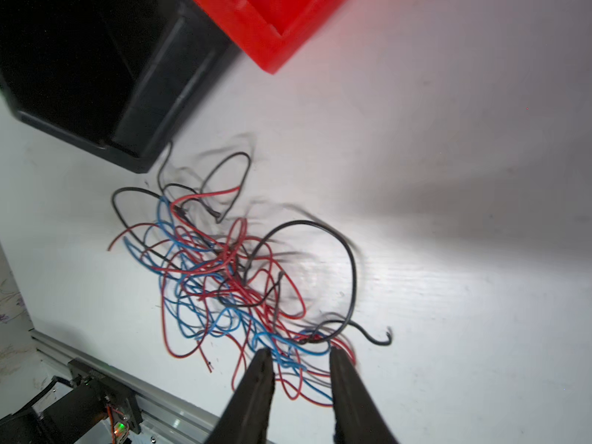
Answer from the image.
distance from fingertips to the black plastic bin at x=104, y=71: 219 millimetres
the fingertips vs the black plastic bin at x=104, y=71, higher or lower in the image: lower
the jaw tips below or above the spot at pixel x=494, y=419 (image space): above
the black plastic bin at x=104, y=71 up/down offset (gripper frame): up 97 millimetres
